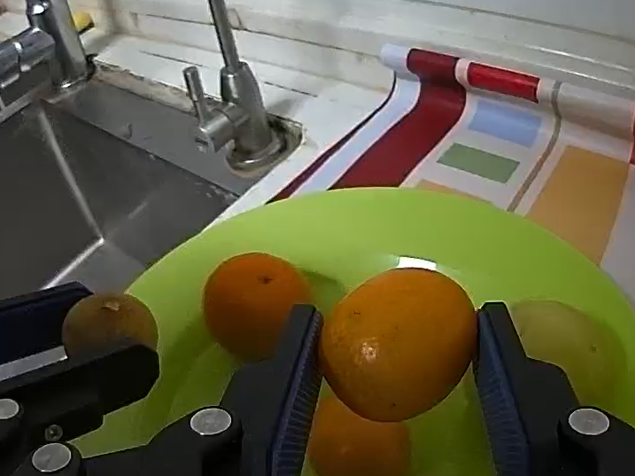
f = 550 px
nearest pick (the large orange seen at (397,343), the yellow-green fruit seen at (559,335)): the large orange
